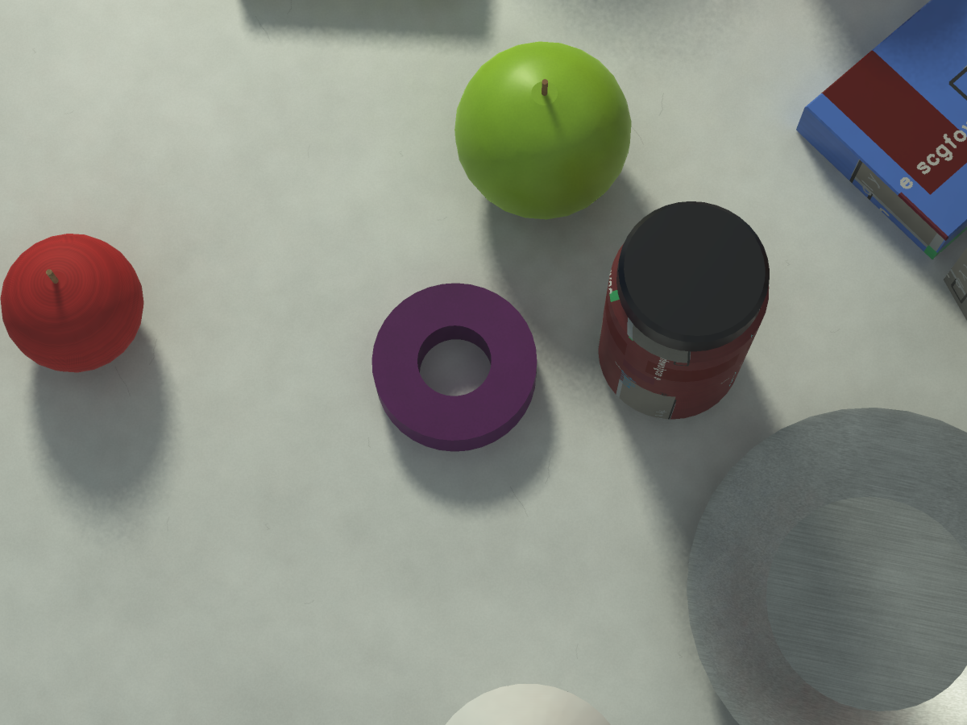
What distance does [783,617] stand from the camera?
2.204ft

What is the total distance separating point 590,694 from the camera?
0.67 meters

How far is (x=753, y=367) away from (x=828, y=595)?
10.5 centimetres

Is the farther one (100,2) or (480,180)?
(100,2)

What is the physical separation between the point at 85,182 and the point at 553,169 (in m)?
0.22

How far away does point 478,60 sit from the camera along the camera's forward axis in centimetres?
75.8

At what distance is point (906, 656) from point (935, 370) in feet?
0.42

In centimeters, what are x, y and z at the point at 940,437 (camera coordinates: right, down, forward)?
(19.3, 3.2, 67.9)

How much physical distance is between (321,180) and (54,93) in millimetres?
135

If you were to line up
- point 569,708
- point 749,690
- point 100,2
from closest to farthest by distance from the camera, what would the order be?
point 569,708
point 749,690
point 100,2

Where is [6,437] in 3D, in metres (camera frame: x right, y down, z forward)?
(-0.210, 0.033, 0.705)

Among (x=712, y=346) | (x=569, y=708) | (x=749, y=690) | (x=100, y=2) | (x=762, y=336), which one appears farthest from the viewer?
(x=100, y=2)

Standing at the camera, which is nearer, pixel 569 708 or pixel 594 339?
pixel 569 708

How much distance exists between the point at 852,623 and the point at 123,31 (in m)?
0.43

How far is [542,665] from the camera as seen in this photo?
671 mm

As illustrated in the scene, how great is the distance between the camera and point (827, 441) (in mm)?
682

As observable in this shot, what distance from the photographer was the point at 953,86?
0.72 metres

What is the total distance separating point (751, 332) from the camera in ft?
2.04

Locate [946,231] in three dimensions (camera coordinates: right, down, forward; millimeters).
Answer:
(202, -57, 701)

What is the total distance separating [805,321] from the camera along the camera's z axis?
71.6 centimetres

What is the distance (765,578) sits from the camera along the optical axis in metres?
0.68

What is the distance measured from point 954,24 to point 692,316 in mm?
231
